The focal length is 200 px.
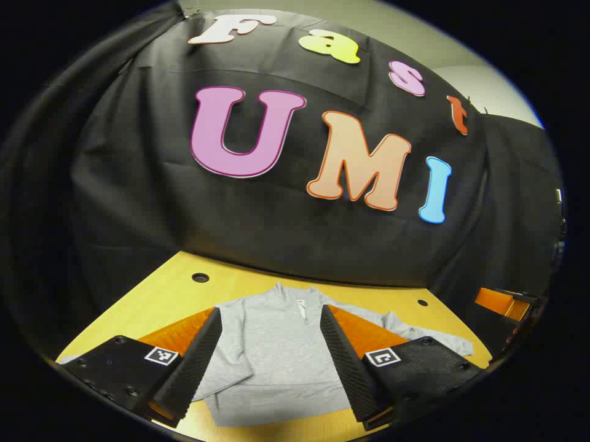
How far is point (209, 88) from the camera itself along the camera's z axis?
42.7cm

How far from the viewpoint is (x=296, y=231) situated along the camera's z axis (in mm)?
587

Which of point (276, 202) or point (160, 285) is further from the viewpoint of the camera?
point (276, 202)

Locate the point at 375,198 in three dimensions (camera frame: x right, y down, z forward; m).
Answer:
(0.259, -0.081, 0.589)

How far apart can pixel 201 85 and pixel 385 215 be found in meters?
0.759

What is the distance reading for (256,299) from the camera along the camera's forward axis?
448 mm

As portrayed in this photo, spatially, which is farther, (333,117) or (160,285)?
(333,117)

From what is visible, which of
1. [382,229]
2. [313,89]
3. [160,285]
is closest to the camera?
[160,285]

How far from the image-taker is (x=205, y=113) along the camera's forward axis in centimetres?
45.2

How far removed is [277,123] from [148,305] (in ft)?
2.035

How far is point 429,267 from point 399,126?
2.113ft

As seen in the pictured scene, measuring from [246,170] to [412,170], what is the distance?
0.546 meters

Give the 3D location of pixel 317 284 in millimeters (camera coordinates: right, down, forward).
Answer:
(79, 240, 623)

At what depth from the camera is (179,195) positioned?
0.519 metres

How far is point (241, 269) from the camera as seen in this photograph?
589 mm

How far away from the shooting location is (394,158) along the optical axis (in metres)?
0.561

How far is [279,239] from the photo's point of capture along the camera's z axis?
1.931 feet

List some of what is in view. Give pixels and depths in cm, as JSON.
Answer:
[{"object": "grey zip-neck sweatshirt", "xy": [274, 361], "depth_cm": 26.6}, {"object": "yellow table", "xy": [176, 288], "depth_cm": 40.2}]
